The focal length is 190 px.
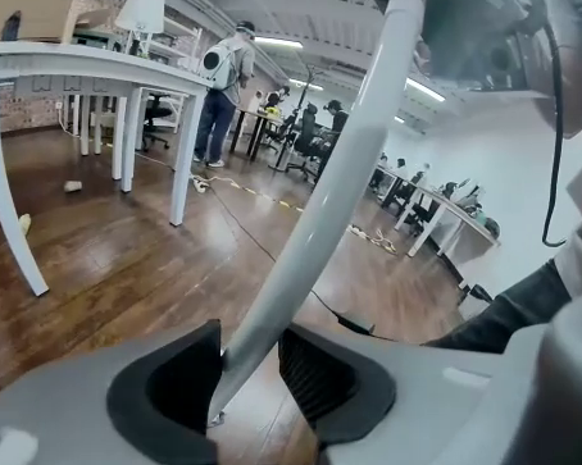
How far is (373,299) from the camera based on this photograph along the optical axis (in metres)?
1.220

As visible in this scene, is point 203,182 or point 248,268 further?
point 203,182

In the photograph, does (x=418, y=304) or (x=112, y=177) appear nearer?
(x=112, y=177)

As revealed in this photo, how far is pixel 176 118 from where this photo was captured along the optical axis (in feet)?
9.713

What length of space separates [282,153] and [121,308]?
316.0cm

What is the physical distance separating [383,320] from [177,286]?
44.21 inches

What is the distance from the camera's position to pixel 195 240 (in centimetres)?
95.5

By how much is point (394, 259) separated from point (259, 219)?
1433 millimetres

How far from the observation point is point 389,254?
6.561 feet

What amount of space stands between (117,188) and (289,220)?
1.362 m

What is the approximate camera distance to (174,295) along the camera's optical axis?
64.8 centimetres

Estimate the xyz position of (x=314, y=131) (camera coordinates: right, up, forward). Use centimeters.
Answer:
(46.1, 173.7, 317.5)

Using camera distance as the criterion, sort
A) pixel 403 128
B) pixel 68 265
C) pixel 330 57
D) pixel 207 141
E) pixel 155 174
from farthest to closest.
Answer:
pixel 403 128 → pixel 330 57 → pixel 207 141 → pixel 155 174 → pixel 68 265

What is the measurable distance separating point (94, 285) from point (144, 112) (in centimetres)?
203.3

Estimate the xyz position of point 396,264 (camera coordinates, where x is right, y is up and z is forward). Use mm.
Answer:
(1041, -310, 1856)

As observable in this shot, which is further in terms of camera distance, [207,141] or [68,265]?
[207,141]

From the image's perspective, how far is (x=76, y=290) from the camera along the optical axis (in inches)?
16.50

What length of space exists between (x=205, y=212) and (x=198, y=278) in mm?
602

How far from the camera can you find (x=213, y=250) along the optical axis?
960mm

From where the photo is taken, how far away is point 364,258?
167.1 centimetres

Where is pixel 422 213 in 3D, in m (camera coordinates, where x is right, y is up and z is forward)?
(2.307, 0.316, 3.213)

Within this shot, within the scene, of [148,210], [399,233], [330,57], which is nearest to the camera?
[148,210]

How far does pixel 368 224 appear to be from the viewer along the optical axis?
255.3cm
